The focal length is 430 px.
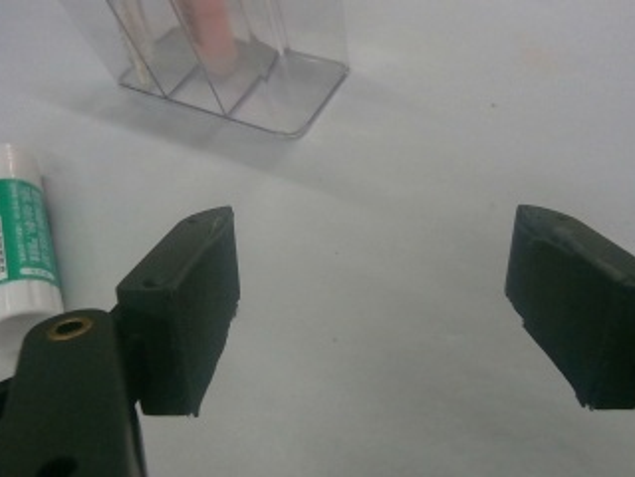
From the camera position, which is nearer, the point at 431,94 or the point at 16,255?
the point at 16,255

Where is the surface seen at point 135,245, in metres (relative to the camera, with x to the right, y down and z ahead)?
(-0.079, 0.003, 0.192)

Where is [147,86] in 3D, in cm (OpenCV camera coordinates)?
(-9.1, -8.2, 23.8)

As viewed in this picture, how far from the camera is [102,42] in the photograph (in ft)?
0.732

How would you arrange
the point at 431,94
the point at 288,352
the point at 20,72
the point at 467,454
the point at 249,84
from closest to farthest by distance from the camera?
1. the point at 467,454
2. the point at 288,352
3. the point at 249,84
4. the point at 431,94
5. the point at 20,72

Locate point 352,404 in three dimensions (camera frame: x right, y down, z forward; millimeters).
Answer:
(12, 55, 143)

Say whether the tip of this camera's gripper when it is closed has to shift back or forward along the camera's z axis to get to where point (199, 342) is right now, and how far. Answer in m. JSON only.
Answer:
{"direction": "back", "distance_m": 0.032}

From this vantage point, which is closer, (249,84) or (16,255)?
(16,255)

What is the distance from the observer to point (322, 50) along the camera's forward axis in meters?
0.206

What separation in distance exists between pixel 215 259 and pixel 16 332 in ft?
0.392

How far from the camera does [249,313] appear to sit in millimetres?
166

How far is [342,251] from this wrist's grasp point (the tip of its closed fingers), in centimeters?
6.3

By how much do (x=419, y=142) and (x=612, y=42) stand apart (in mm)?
120

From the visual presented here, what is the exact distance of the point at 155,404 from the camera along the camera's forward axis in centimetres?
7.6

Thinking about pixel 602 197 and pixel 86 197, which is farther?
pixel 86 197

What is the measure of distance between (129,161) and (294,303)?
118mm

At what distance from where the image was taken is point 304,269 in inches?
6.79

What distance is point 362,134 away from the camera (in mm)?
205

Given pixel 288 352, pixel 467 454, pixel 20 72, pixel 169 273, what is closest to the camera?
pixel 169 273

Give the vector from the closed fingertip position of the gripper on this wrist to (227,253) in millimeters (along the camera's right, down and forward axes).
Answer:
(-35, -5, -17)

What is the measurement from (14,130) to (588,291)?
28.4cm

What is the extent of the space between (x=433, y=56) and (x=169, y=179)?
0.494 feet

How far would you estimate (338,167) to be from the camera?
0.197 metres

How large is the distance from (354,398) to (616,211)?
0.126 meters

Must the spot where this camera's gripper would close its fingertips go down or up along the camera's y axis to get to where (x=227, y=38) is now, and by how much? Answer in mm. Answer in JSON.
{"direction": "up", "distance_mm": 87}

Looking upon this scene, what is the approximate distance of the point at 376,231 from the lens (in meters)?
0.176

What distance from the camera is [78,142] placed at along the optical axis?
233 mm
